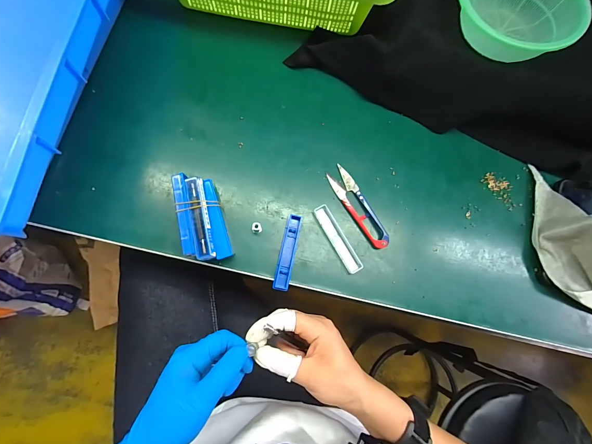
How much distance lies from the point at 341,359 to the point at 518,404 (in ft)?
1.626

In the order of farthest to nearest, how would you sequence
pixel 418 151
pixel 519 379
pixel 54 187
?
pixel 519 379 > pixel 418 151 > pixel 54 187

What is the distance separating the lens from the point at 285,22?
0.423 m

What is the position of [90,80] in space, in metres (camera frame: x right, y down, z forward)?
(-0.257, -0.178, 0.379)

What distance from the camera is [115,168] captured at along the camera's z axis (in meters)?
0.360

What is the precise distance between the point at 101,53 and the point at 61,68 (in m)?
0.144

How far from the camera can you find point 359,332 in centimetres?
113.3

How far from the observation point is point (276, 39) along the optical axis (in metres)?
0.428

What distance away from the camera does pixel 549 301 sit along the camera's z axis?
1.217 ft

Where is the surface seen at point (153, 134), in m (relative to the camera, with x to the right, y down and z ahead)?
(-0.178, -0.109, 0.376)

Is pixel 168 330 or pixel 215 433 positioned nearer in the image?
pixel 215 433

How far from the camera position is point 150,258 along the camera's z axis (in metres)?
0.419

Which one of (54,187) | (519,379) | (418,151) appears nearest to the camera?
(54,187)

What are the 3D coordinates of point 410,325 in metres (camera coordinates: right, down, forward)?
(0.439, 0.396, 1.111)

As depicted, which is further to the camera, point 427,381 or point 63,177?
point 427,381

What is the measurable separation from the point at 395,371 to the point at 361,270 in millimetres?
936

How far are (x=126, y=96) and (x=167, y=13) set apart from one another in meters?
0.142

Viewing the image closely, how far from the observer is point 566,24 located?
1.203 feet

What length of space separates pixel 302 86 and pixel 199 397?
1.250 feet

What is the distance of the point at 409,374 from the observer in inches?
42.92

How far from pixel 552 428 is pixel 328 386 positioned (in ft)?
1.678

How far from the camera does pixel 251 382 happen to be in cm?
43.6
